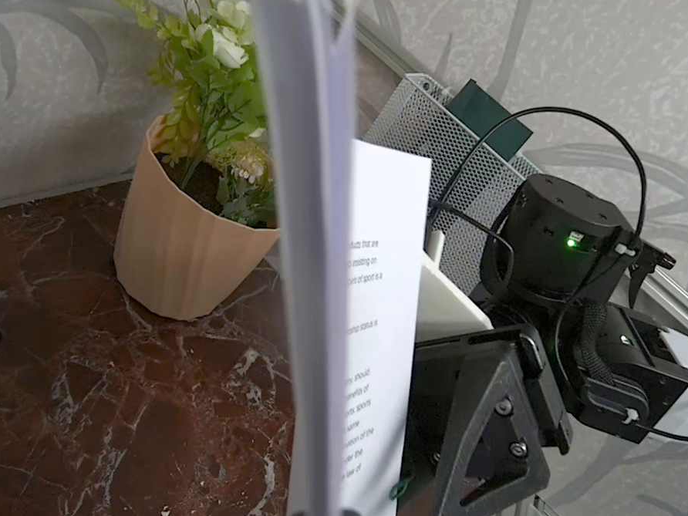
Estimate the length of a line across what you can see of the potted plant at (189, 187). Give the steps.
Actual size ≈ 32.9 cm
Edges: (173, 14), (202, 313)
Size in pixels = sqrt((202 - 173)^2 + (313 - 14)^2) = 300 px
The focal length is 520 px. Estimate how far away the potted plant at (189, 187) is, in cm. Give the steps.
Distance = focal length * actual size / size in pixels = 520 * 32.9 / 300 = 57.0 cm
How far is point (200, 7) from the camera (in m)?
0.609
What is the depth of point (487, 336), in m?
0.274
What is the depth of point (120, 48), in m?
0.677
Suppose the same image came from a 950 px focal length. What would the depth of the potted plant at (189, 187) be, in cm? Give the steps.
Distance = focal length * actual size / size in pixels = 950 * 32.9 / 300 = 104.2 cm
